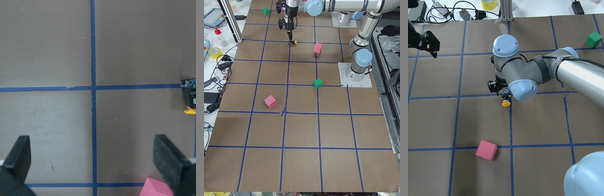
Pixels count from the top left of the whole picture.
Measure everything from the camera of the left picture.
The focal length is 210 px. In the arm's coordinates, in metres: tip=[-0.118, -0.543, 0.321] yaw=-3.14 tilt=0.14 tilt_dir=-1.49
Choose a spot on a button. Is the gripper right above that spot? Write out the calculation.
Button: at (194, 111)
Where the gripper would land: (86, 96)
Gap right in the picture ≈ 0.237 m
Gap up in the picture ≈ -0.034 m
Picture right, in the arm's axes = (cos(yaw), sin(yaw)) = (cos(-3.14), sin(-3.14)) = (-1.000, -0.002)
Picture up, in the arm's axes = (-sin(yaw), cos(yaw)) = (0.002, -1.000)
Move = gap right · picture right + gap up · picture up = 0.237 · (-1.000, -0.002) + (-0.034) · (0.002, -1.000) = (-0.237, 0.034) m
Target = tip + move = (-0.118, -0.543) + (-0.237, 0.034) = (-0.355, -0.509) m
Length of the move = √((-0.237)² + 0.034²) = 0.239 m
Lined up (within 0.02 m)? 0.239 ≥ 0.02, so no
